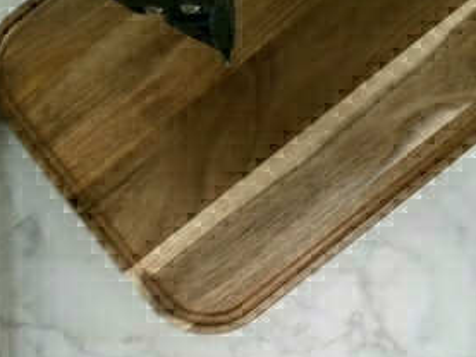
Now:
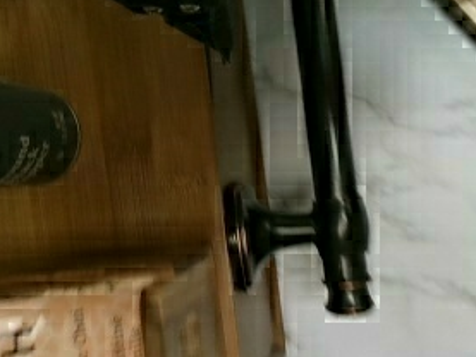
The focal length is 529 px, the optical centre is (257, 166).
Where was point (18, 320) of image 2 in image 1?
out of view
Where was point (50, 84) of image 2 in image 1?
out of view
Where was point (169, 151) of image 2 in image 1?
out of view
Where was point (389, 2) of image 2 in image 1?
[81, 257]
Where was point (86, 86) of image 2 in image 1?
out of view
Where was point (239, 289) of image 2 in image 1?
out of view
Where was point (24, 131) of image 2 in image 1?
out of view
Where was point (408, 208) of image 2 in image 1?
out of view
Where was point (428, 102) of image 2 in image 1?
[107, 337]
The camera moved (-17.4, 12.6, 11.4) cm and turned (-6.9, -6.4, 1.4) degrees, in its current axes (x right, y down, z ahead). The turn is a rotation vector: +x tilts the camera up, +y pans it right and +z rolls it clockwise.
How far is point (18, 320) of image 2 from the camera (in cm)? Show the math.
Same point in image 1: out of view, so can't triangulate
Estimated depth ≈ 17.8 cm
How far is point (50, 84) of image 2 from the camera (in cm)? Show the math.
Same point in image 1: out of view, so can't triangulate
Estimated depth ≈ 23.3 cm
